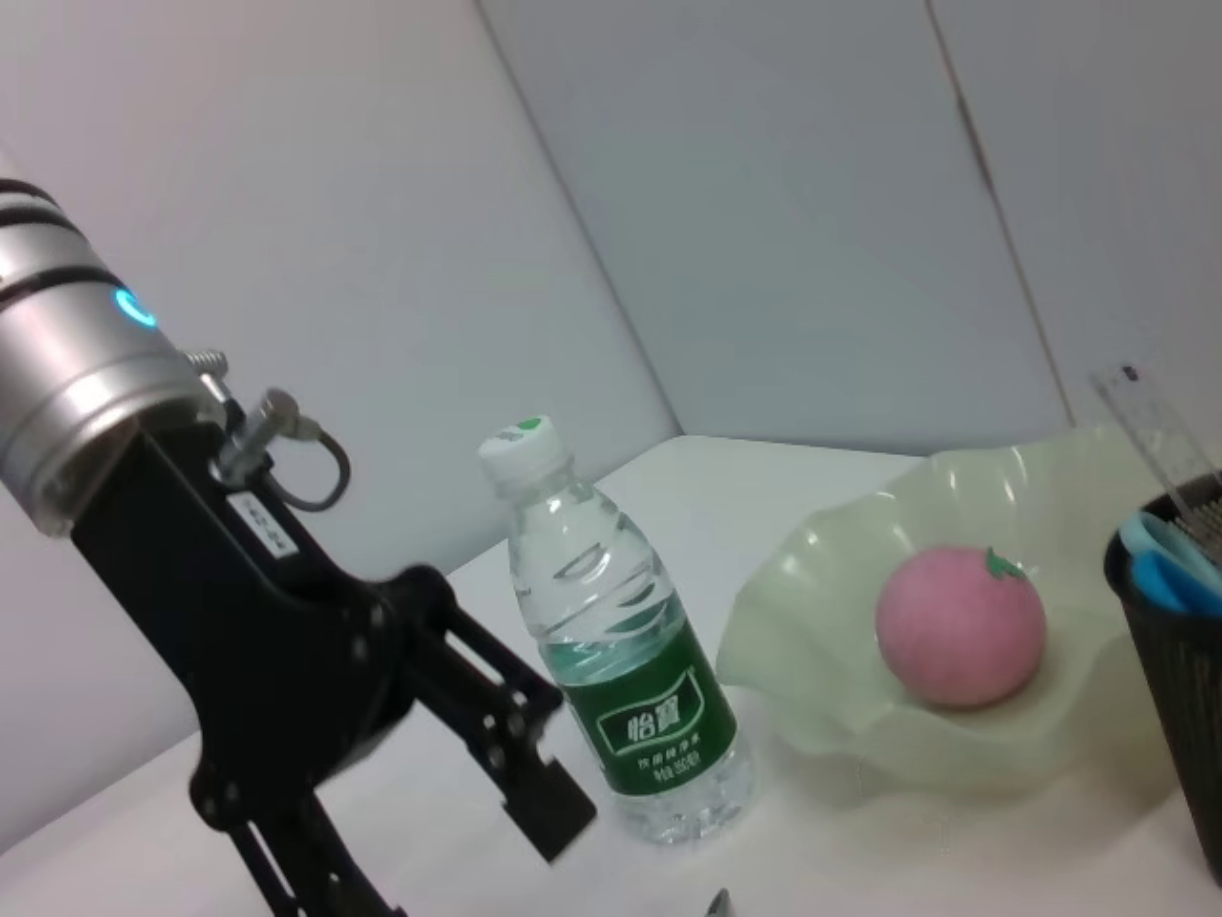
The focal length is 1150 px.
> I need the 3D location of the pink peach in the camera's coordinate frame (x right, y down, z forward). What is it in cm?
12.6, 6.1, 43.8
